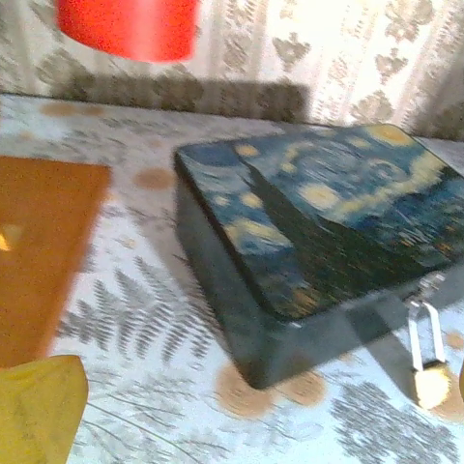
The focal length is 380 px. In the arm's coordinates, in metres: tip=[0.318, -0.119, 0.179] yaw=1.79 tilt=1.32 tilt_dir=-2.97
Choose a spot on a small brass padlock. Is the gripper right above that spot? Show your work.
Small brass padlock: at (429, 382)
Where the gripper would land: below the image
Gap right in the image ~ 0.139 m
Gap up in the image ~ 0.081 m
Image right, in the arm's axes = (cos(yaw), sin(yaw)) = (cos(1.79), sin(1.79)) = (-0.217, 0.976)
Image up, in the arm's axes = (-sin(yaw), cos(yaw)) = (-0.976, -0.217)
Move = gap right * image right + gap up * image up = 0.139 * (-0.217, 0.976) + 0.081 * (-0.976, -0.217) = (-0.109, 0.118) m
New position = tip + move = (0.318, -0.119) + (-0.109, 0.118) = (0.209, -0.001) m
Distance to move = sqrt((-0.109)**2 + 0.118**2) = 0.161 m
Lined up (within 0.02 m)? 0.161 >= 0.02, so no
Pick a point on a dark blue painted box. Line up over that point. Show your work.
Dark blue painted box: at (339, 222)
Where the gripper would land: below the image
Gap right in the image ~ 0.064 m
Gap up in the image ~ 0.157 m
Image right, in the arm's axes = (cos(yaw), sin(yaw)) = (cos(1.79), sin(1.79)) = (-0.217, 0.976)
Image up, in the arm's axes = (-sin(yaw), cos(yaw)) = (-0.976, -0.217)
Move = gap right * image right + gap up * image up = 0.064 * (-0.217, 0.976) + 0.157 * (-0.976, -0.217) = (-0.167, 0.028) m
New position = tip + move = (0.318, -0.119) + (-0.167, 0.028) = (0.151, -0.091) m
Distance to move = sqrt((-0.167)**2 + 0.028**2) = 0.169 m
Lined up to begin with (within 0.02 m)? 0.169 >= 0.02, so no
